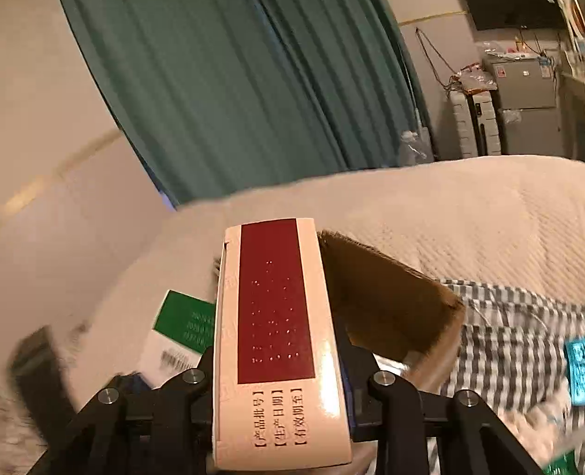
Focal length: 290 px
Prompt: Which is at less depth: the surface at 161,364 or the red box seen at 280,346?
Response: the red box seen at 280,346

Prompt: how far away is the surface at 196,165 from the camera in this shot
A rough figure will do.
Response: ~131 centimetres

Prompt: distance camera the surface at 347,396
A rough figure will do.
Response: ~7 centimetres

